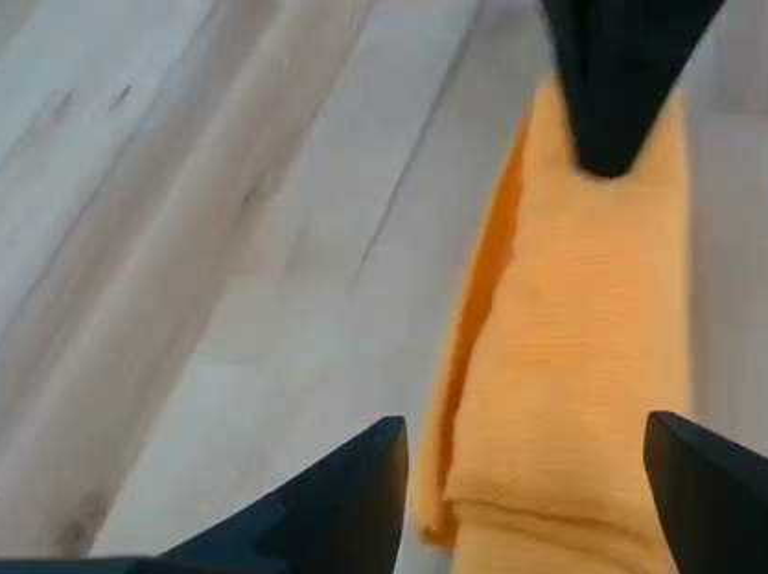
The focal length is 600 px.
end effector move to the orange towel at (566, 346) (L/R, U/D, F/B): Right: 15 millimetres, then up: 0 millimetres, then forward: 48 millimetres
